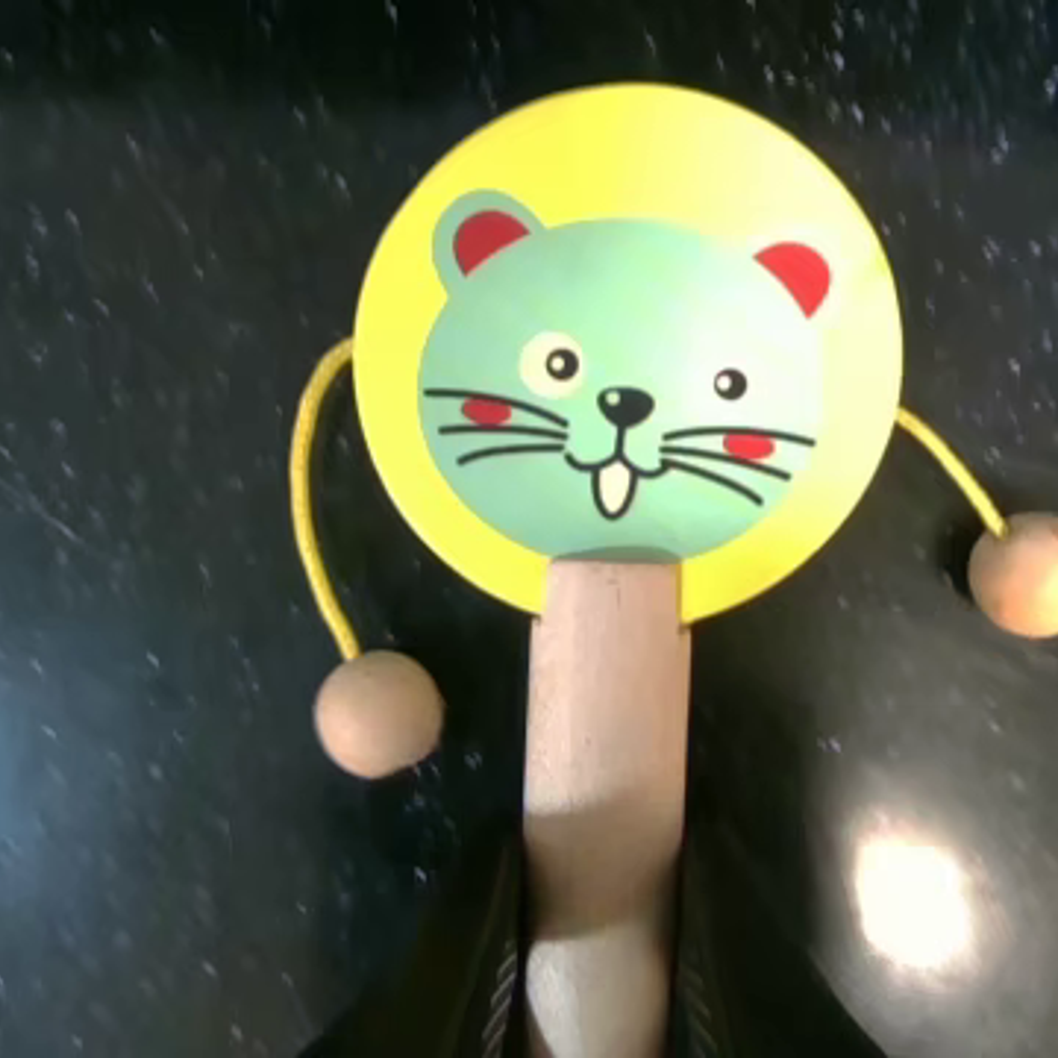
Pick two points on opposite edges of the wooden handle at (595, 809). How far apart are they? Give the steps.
Actual size ~ 1.4 cm
Endpoints: (523, 807), (682, 812)
Size in the image = sqrt((682 - 523)**2 + (812 - 807)**2) = 159 px
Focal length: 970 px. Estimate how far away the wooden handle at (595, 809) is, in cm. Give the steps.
Depth = focal length * actual size / size in the image = 970 * 1.4 / 159 = 8.5 cm
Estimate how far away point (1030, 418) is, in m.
0.10
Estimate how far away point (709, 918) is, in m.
0.08
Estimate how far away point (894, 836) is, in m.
0.10
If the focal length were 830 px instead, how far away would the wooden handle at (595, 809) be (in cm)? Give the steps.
Depth = focal length * actual size / size in the image = 830 * 1.4 / 159 = 7.3 cm
